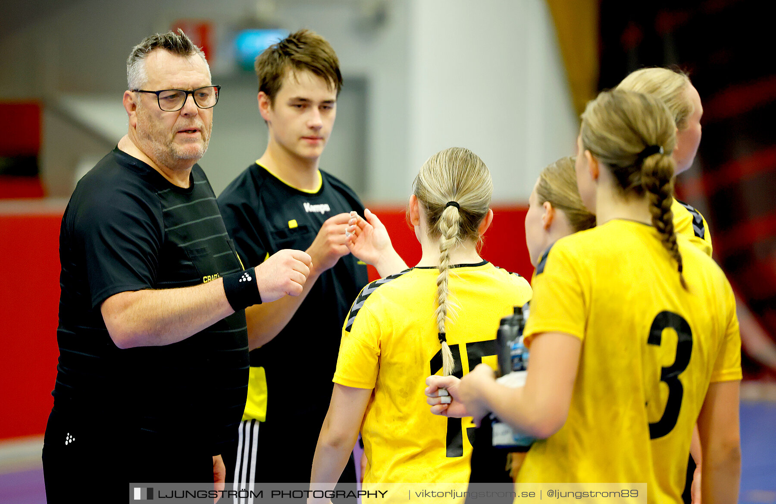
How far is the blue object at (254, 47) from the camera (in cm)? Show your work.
Edges: (283, 29), (243, 69)
Real size ~ 34.8 cm
Size in pixels = sqrt((283 - 243)**2 + (69 - 29)**2) = 57 px
Focal length ~ 3850 px
Distance = focal length * real size / size in pixels = 3850 * 34.8 / 57 = 2350.5 cm
